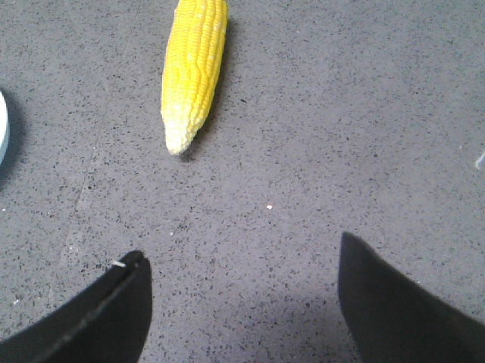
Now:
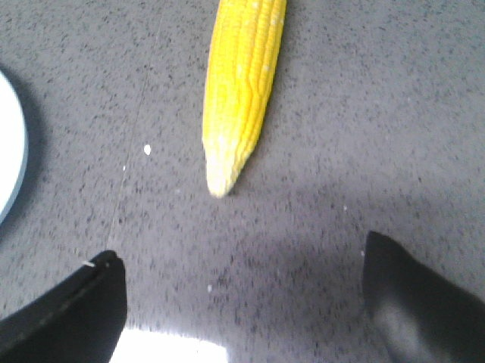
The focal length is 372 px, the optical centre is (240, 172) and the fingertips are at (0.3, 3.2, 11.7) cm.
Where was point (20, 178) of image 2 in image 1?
[1, 154]
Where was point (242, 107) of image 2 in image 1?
[192, 82]
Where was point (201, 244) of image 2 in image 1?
[164, 200]
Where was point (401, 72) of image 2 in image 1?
[324, 68]
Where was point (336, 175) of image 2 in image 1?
[278, 140]
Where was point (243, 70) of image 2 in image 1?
[192, 57]
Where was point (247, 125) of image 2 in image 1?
[197, 96]
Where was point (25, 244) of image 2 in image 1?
[1, 212]
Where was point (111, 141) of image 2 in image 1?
[83, 129]
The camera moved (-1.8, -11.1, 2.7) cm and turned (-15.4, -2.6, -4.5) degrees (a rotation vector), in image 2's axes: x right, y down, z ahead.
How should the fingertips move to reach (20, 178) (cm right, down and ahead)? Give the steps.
Same point in image 1: (1, 154)
Lens distortion: small
Without the rotation = (1, 154) rotated by (15.4, 2.6, 4.5) degrees = (18, 33)
Parallax in y = 33 - 178 = -145 px
Pixels from centre = 33 - 172 = -139 px
Depth = (focal length * move down - pixels from centre * move ahead) / parallax = (372 * (-11.1) - (-139) * 2.7) / (-145) = (-4129.2 - (-375.3)) / (-145) = -3753.9 / (-145) = 25.9 cm
Right of the camera: about -15.1 cm
Down from the camera: about 0.4 cm
From the fingertips = (right, down, depth) - fingertips = (-15.1, 0.4, 25.9) - (0.3, 3.2, 11.7) = (-15.4, -2.8, 14.2) cm
Is that point where the fingertips would close? no
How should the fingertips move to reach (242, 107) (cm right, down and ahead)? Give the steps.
Same point in image 1: (192, 82)
Lens distortion: small
Without the rotation = (192, 82) rotated by (15.4, 2.6, 4.5) degrees = (217, -37)
Parallax in y = -37 - 107 = -144 px
Pixels from centre = -37 - 172 = -209 px
Depth = (focal length * move down - pixels from centre * move ahead) / parallax = (372 * (-11.1) - (-209) * 2.7) / (-144) = (-4129.2 - (-564.3)) / (-144) = -3564.9 / (-144) = 24.8 cm
Right of the camera = (x - centre x) * depth / focal length = (242 - 240) * 24.8 / 372 = 0.1 cm
Down from the camera = (y - centre y) * depth / focal length = (107 - 172) * 24.8 / 372 = -4.3 cm
From the fingertips = (right, down, depth) - fingertips = (0.1, -4.3, 24.8) - (0.3, 3.2, 11.7) = (-0.2, -7.5, 13.1) cm
Is that point where the fingertips would close? no
